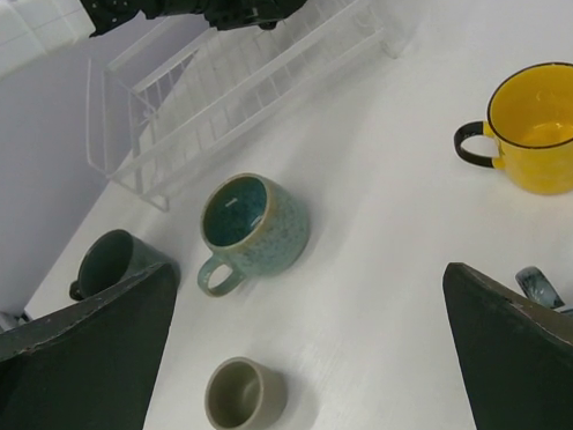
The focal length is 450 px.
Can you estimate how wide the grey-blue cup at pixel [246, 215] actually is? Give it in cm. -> 11.2
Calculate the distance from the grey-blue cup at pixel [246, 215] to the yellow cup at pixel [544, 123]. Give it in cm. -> 34.3
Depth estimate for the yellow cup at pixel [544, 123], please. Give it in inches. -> 17.1
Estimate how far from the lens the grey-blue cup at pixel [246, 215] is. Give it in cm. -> 55.7
